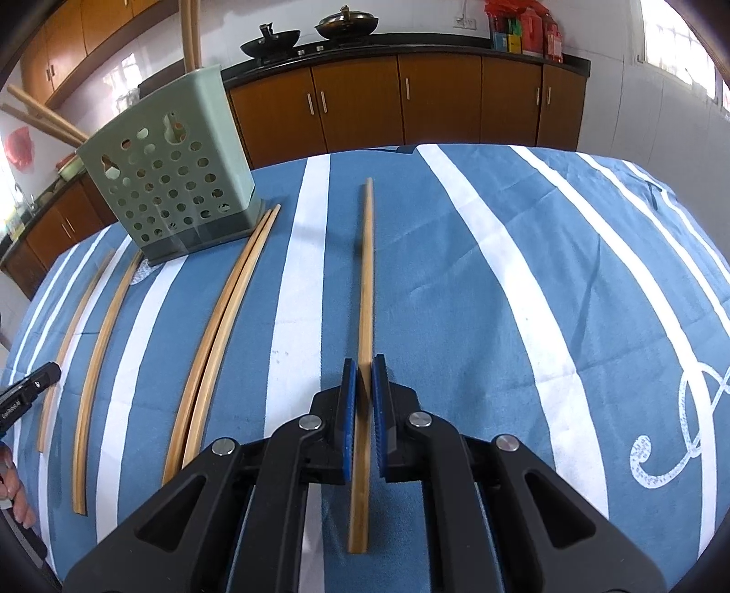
In this picture, how far from the camera is the spot at pixel column 228, row 132?
=> 16.7cm
I want to know how far the spot at pixel column 435, row 150 is from the camera.
=> 29.0cm
is the spot at pixel column 273, row 88 closer than 200cm to the camera
Answer yes or no.
=> yes
Estimate the true distance between the spot at pixel column 273, row 88 and the spot at pixel column 209, row 86.
=> 114.4cm
